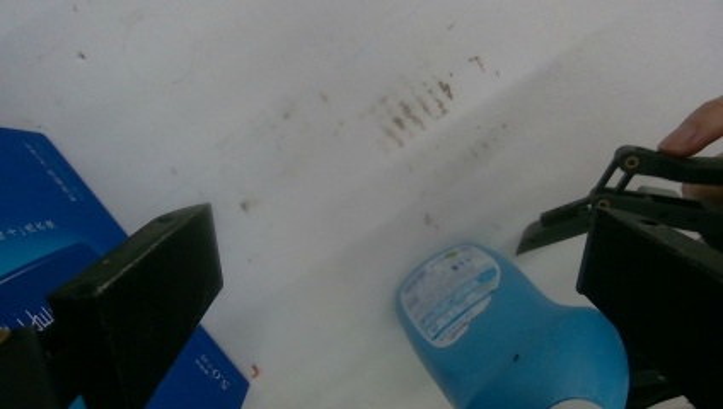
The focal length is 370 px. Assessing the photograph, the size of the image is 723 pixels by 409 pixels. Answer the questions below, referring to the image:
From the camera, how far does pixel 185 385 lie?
0.232 metres

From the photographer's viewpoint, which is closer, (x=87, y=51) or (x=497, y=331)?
(x=497, y=331)

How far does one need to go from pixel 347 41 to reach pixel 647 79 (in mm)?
250

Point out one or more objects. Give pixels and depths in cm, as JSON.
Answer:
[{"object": "bottle", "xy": [502, 333], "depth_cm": 17.1}]

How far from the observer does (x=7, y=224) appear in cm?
18.8

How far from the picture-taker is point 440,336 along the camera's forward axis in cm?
20.1

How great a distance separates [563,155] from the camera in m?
0.305

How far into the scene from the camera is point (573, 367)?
0.464 feet

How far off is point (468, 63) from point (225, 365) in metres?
0.301

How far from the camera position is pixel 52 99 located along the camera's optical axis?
26.2cm

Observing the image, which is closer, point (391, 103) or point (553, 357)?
point (553, 357)

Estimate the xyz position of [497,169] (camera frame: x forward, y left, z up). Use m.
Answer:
(0.300, -0.110, 0.029)

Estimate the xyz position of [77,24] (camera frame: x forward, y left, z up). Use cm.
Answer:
(25.8, 20.0, 12.7)

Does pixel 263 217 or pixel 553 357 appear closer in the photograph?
pixel 553 357

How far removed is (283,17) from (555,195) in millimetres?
257

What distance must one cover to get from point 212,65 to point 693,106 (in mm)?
393

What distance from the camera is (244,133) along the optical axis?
27.8cm

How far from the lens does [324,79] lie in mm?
279
